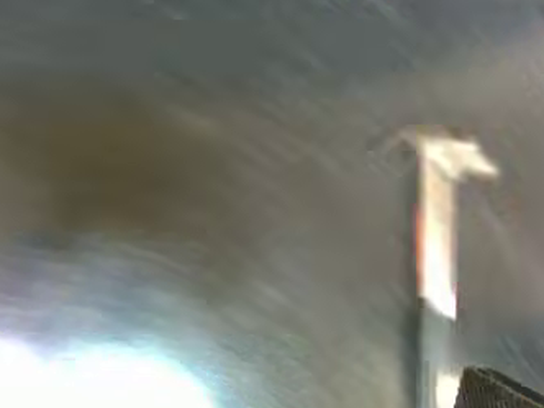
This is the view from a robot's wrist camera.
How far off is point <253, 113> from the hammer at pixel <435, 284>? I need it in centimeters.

About 14.9 cm.

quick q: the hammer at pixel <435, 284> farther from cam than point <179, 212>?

Yes.

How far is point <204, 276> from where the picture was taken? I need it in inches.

About 11.1 in.

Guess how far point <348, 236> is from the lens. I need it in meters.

About 0.315 m.

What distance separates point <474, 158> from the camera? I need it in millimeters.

About 352 mm.

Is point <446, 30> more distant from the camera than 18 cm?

Yes.

